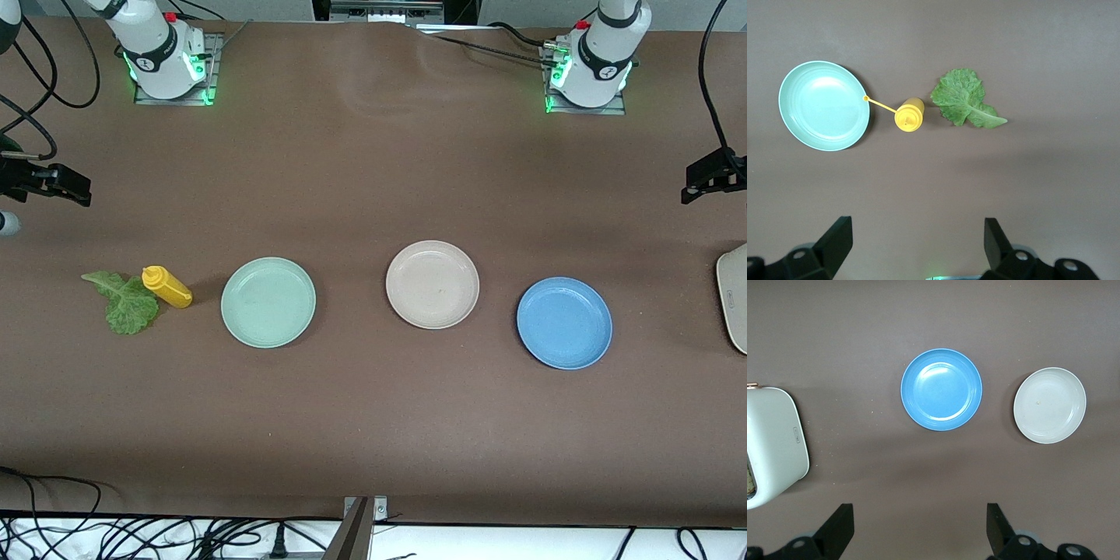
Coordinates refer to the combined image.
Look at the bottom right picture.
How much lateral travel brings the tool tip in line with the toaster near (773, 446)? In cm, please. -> Left by 30 cm.
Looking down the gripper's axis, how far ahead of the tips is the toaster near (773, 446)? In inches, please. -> 10 in.
